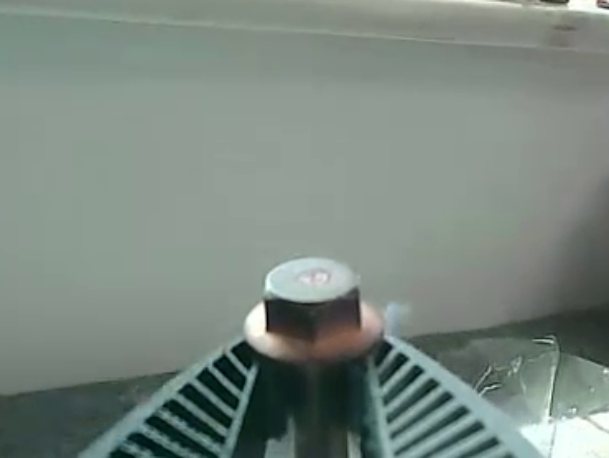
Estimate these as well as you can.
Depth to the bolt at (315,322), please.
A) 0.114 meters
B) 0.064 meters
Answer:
A)
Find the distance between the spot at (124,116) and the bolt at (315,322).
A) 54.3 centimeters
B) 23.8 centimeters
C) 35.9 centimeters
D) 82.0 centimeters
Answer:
C)
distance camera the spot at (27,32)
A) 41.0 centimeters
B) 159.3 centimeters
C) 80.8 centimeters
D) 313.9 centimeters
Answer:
A)
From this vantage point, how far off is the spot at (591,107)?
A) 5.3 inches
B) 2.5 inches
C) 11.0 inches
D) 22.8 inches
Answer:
D)
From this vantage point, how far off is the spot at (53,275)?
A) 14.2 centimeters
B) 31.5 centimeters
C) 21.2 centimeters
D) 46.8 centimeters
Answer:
D)
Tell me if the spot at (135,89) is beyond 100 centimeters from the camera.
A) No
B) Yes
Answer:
A)
